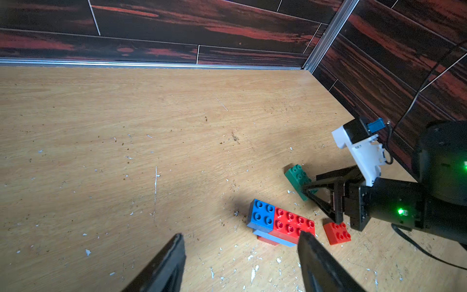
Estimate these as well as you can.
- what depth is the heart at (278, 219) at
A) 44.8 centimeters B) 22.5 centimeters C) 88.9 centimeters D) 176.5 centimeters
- B) 22.5 centimeters
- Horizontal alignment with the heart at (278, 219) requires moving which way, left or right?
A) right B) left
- A) right
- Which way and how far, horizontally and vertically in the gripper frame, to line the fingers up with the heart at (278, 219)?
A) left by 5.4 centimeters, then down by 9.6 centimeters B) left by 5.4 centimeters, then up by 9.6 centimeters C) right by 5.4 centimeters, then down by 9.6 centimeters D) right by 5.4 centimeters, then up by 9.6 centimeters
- C) right by 5.4 centimeters, then down by 9.6 centimeters
